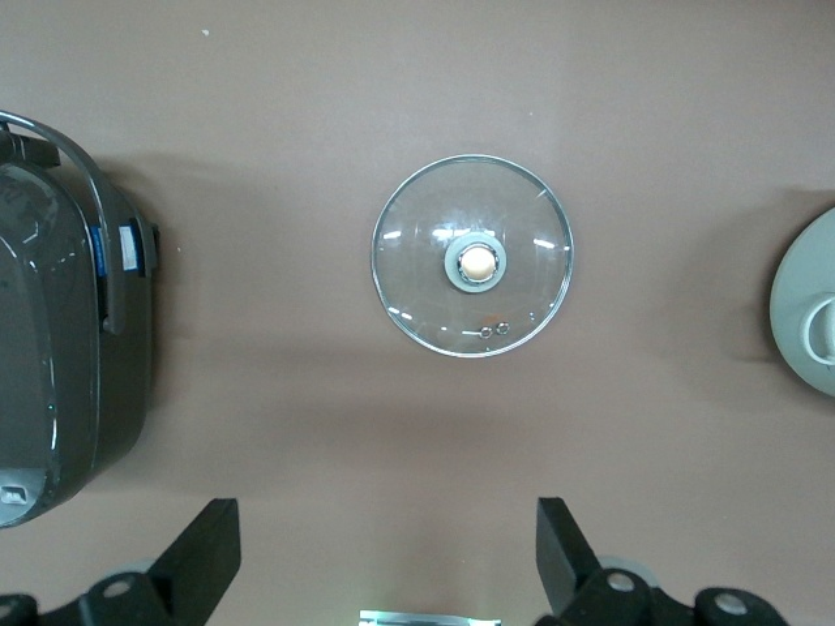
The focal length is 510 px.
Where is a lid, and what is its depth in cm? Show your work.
Position in the image: (474, 247)
Edges: (472, 155), (472, 356)
Size in the image = 356 − 155 = 201 px
True size ≈ 23.9 cm
Distance = focal length × true size ÷ size in the image = 510 × 23.9 ÷ 201 = 60.6 cm
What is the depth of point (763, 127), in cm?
57.9
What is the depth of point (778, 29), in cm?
56.1
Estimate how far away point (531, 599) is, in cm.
68.3
